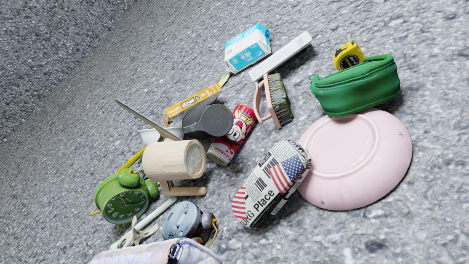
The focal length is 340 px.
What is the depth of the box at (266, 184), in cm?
53.1
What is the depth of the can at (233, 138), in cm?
71.5
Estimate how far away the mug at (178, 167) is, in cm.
69.3
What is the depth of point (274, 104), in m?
0.678
